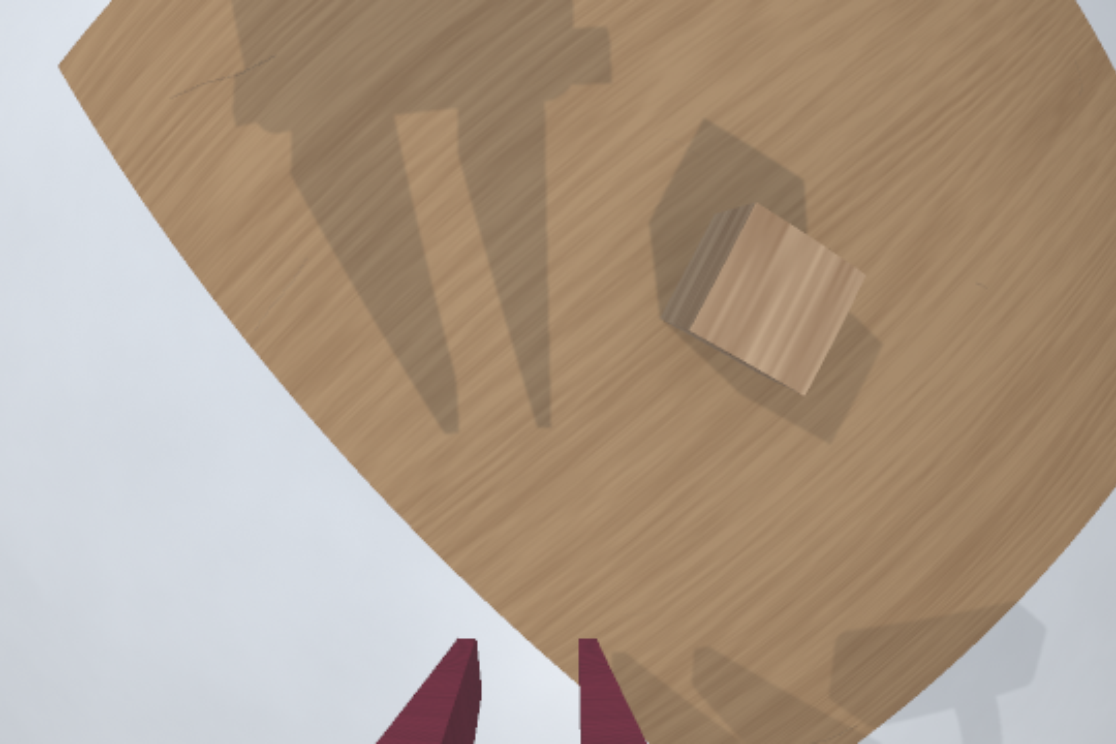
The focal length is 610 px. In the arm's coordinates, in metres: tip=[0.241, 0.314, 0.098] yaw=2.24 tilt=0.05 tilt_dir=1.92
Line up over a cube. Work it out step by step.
Cube: pixel (765, 294)
Going straight down, the gripper lands at: (530, 548)
Error right in the picture ≈ 0.058 m
Error up in the picture ≈ 0.077 m
Picture right, in the arm's axes = (cos(yaw), sin(yaw)) = (cos(2.24), sin(2.24)) = (-0.620, 0.784)
Picture up, in the arm's axes = (-sin(yaw), cos(yaw)) = (-0.784, -0.620)
Move = error right · picture right + error up · picture up = 0.058 · (-0.620, 0.784) + 0.077 · (-0.784, -0.620) = (-0.096, -0.002) m
Goal = tip + move = (0.241, 0.314) + (-0.096, -0.002) = (0.145, 0.312) m
Length of the move = √((-0.096)² + (-0.002)²) = 0.096 m
Already lined up (within 0.02 m)? 0.096 ≥ 0.02, so no
